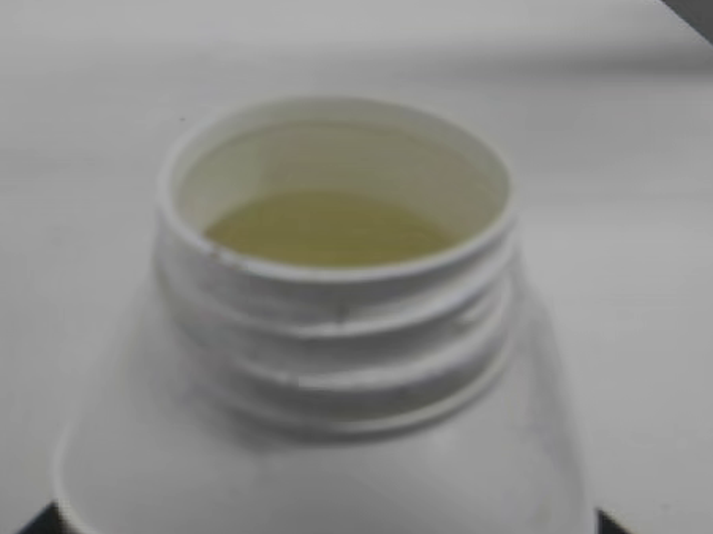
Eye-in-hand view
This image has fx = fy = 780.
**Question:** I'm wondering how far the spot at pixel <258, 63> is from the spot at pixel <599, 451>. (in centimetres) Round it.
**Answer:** 21 centimeters

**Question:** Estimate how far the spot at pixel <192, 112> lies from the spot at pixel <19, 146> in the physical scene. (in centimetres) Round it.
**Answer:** 6 centimeters

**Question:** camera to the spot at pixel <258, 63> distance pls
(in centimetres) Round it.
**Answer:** 32 centimeters

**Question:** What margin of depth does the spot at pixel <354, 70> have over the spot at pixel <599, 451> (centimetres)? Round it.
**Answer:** 13 centimeters

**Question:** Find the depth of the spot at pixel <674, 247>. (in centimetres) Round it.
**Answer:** 24 centimeters

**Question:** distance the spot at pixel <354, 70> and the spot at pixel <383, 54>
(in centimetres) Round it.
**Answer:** 2 centimeters

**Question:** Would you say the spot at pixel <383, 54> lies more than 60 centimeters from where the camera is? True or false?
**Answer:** False

